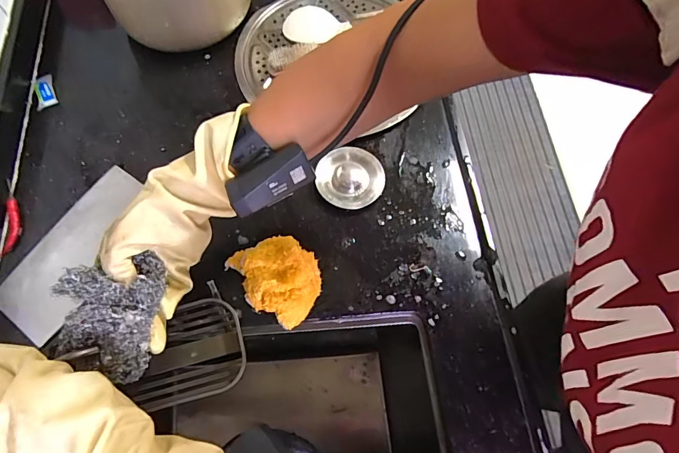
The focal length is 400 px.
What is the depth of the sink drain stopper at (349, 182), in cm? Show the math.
Edges: (315, 178), (385, 178)
Physical size ≈ 8.8 cm
Size in pixels = 385 − 315 = 70 px
Depth = focal length × physical size / size in pixels = 400 × 8.8 / 70 = 50.3 cm
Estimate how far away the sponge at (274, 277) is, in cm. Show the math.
Edges: (258, 243), (303, 322)
Physical size ≈ 10.1 cm
Size in pixels = √((303 − 258)² + (322 − 243)²) = 91 px
Depth = focal length × physical size / size in pixels = 400 × 10.1 / 91 = 44.4 cm
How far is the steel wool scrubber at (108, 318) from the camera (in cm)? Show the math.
Edges: (136, 255), (136, 381)
Physical size ≈ 11.0 cm
Size in pixels = 381 − 255 = 126 px
Depth = focal length × physical size / size in pixels = 400 × 11.0 / 126 = 34.9 cm
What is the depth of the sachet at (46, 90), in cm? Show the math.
Edges: (40, 76), (48, 108)
Physical size ≈ 4.7 cm
Size in pixels = √((48 − 40)² + (108 − 76)²) = 33 px
Depth = focal length × physical size / size in pixels = 400 × 4.7 / 33 = 57.0 cm
